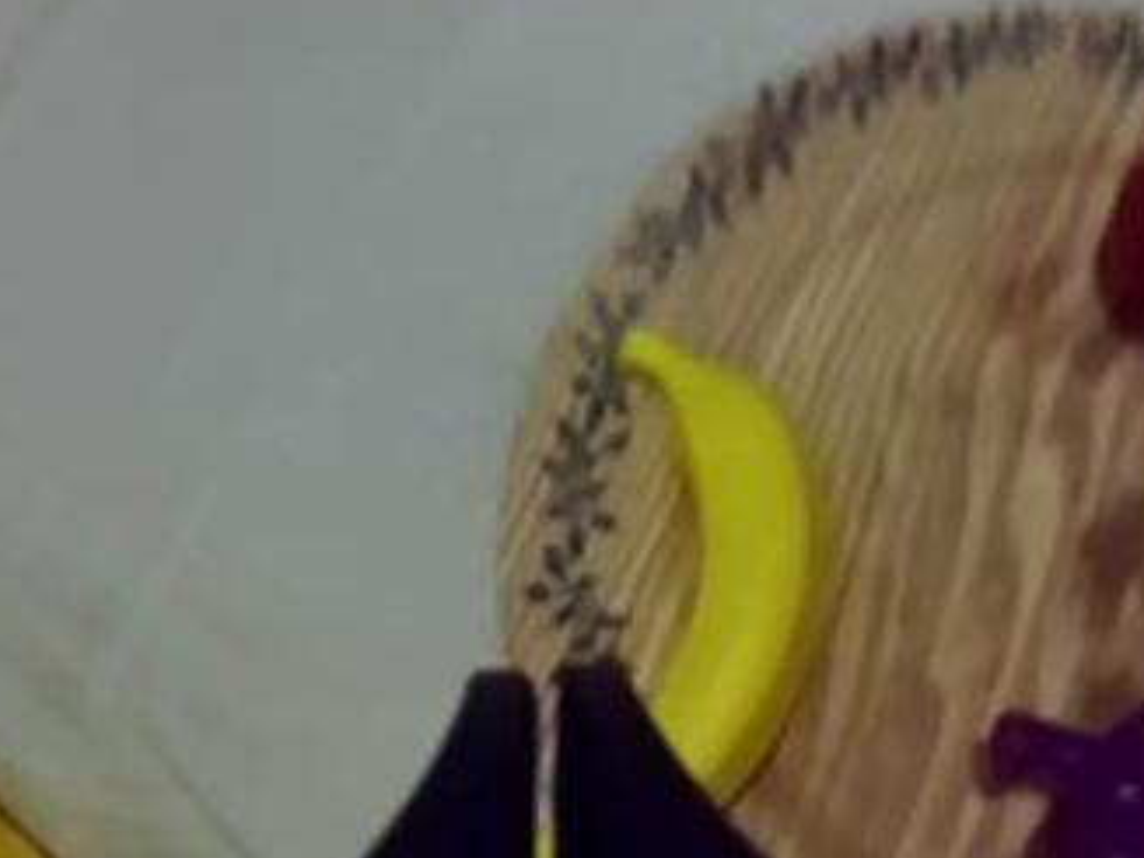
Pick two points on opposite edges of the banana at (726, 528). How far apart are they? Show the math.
Real size ~ 11.6 cm
Endpoints: (713, 362), (747, 781)
Apparent size = sqrt((747 - 713)**2 + (781 - 362)**2) = 420 px
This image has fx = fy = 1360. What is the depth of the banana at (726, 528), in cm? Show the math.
Distance = focal length * real size / apparent size = 1360 * 11.6 / 420 = 37.6 cm
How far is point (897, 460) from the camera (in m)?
0.381
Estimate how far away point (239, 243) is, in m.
0.488
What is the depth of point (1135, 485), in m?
0.351
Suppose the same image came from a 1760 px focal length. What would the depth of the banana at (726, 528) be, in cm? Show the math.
Distance = focal length * real size / apparent size = 1760 * 11.6 / 420 = 48.6 cm
